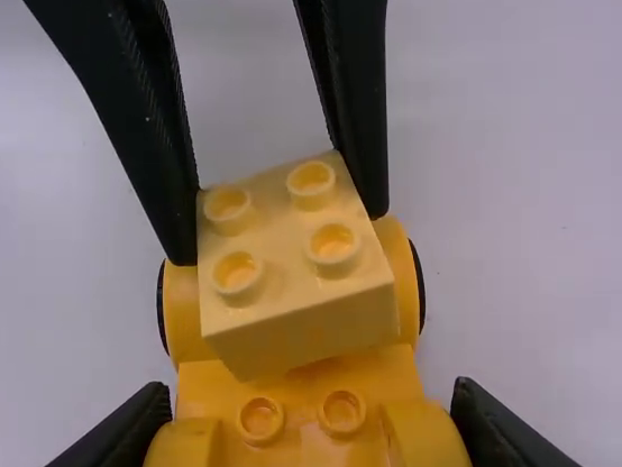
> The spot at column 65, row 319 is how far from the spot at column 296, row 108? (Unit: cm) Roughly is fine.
12 cm
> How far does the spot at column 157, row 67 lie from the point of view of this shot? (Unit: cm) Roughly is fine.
9 cm
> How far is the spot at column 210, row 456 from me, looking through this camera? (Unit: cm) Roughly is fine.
7 cm
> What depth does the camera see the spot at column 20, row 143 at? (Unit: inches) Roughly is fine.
7 in
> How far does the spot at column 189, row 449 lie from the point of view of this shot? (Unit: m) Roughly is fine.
0.07 m
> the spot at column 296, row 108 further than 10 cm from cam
Yes
